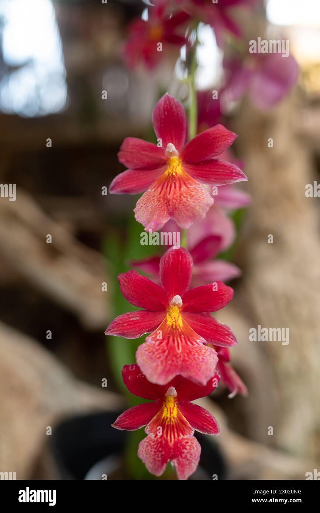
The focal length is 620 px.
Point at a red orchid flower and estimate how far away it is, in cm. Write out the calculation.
Pixel: (174, 169)
Edge pixels: (140, 221), (216, 125)
Size in pixels = √((216 − 140)² + (221 − 125)²) = 122 px
Physical size ≈ 4.6 cm
Distance from the camera = focal length × physical size / size in pixels = 620 × 4.6 / 122 = 23.4 cm
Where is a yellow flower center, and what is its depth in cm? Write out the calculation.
Pixel: (169, 406)
Edge pixels: (168, 423), (171, 386)
Size in pixels = √((171 − 168)² + (423 − 386)²) = 37 px
Physical size ≈ 1.3 cm
Distance from the camera = focal length × physical size / size in pixels = 620 × 1.3 / 37 = 21.8 cm
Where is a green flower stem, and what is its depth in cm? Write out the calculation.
Pixel: (193, 89)
Edge pixels: (189, 140), (197, 23)
Size in pixels = √((197 − 189)² + (140 − 23)²) = 117 px
Physical size ≈ 5.1 cm
Distance from the camera = focal length × physical size / size in pixels = 620 × 5.1 / 117 = 27.0 cm
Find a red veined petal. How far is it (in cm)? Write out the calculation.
Pixel: (176, 355)
Edge pixels: (137, 351), (216, 360)
Size in pixels = √((216 − 137)² + (360 − 351)²) = 80 px
Physical size ≈ 2.7 cm
Distance from the camera = focal length × physical size / size in pixels = 620 × 2.7 / 80 = 20.9 cm
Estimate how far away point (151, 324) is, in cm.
22.4
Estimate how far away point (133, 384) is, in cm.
22.3
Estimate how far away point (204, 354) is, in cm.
21.2
